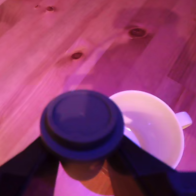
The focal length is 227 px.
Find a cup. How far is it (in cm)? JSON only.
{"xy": [155, 127], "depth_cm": 23.1}
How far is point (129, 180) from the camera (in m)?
0.08
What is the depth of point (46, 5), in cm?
37.2
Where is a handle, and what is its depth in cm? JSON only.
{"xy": [183, 118], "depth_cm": 22.5}
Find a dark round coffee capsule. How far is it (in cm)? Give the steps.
Location: (82, 121)
Edge pixels: (39, 125), (123, 127)
Span in the image = √((123 − 39)² + (127 − 125)²) = 84 px
True span ≈ 3.1 cm
Depth = focal length × true span / span in the image = 227 × 3.1 / 84 = 8.4 cm
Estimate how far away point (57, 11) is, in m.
0.37
